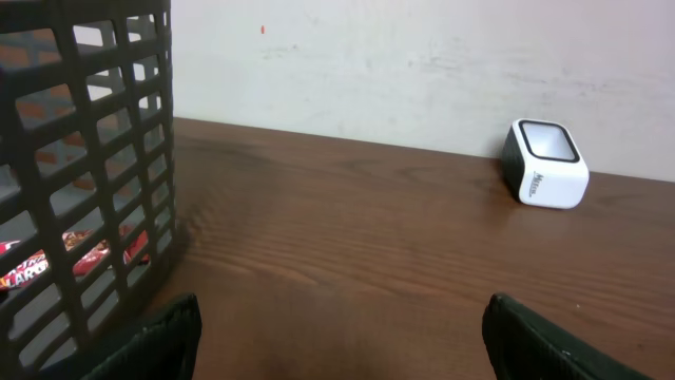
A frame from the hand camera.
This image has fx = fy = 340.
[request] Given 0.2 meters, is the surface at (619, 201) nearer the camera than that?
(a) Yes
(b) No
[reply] b
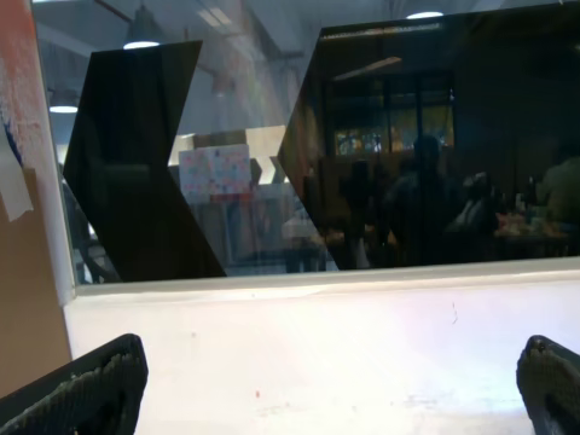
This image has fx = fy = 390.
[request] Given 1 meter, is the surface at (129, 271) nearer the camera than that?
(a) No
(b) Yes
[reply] b
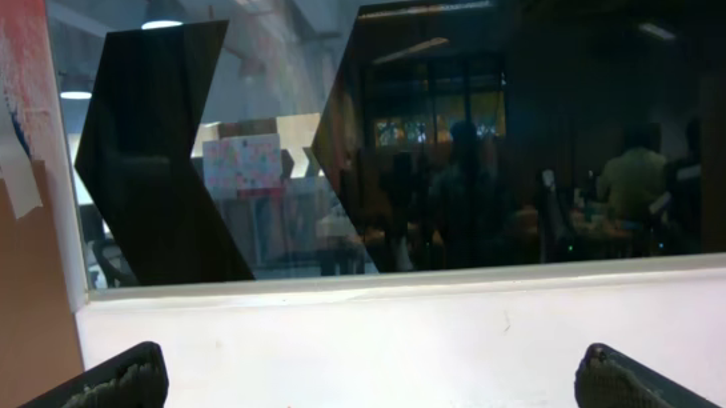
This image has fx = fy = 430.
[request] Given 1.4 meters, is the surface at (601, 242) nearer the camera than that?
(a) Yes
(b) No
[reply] a
